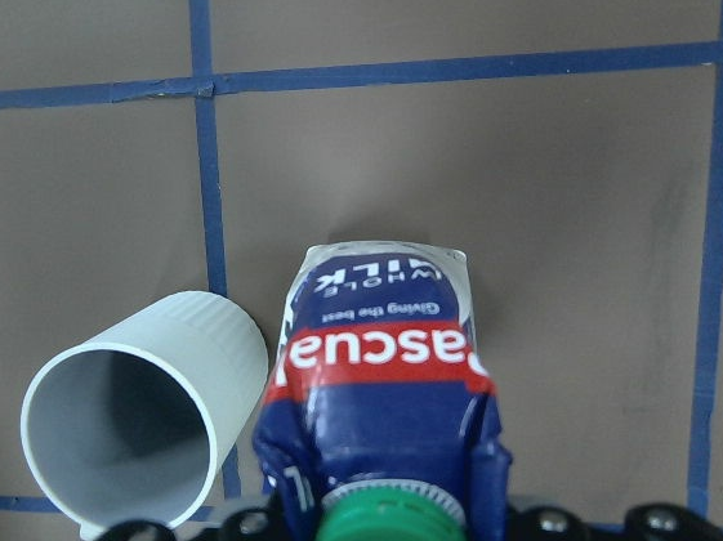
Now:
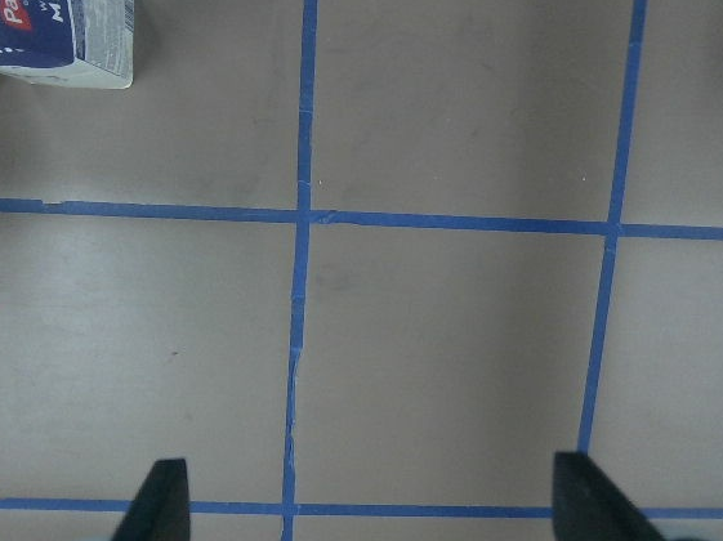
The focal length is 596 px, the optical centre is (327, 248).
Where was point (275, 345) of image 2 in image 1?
out of view
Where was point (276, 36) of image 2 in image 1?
[660, 294]
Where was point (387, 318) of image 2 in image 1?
out of view
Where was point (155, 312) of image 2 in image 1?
out of view
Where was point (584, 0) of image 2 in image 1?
out of view
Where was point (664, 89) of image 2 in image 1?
out of view
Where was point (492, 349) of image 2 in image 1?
out of view
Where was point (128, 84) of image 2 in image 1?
hidden
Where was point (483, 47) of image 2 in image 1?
out of view
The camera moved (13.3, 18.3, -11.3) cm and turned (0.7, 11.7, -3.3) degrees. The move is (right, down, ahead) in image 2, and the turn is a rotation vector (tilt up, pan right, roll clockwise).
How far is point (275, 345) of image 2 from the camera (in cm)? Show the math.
Match in image 1: out of view, so can't triangulate
Estimated depth ≈ 46.2 cm
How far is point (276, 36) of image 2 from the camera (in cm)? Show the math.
Match in image 1: (660, 294)
Lens distortion: small
With the camera's turn undone = (660, 294) rotated by (-0.7, -11.7, 3.3) degrees = (512, 311)
Shift in y = 311 - 36 = 275 px
Pixels from centre = 311 - 248 = 63 px
Depth = (focal length × move down - pixels from centre × move ahead) / shift = (596 × 18.3 - 63 × (-11.3)) / 275 = (10906.8 - (-711.9)) / 275 = 11618.7 / 275 = 42.2 cm
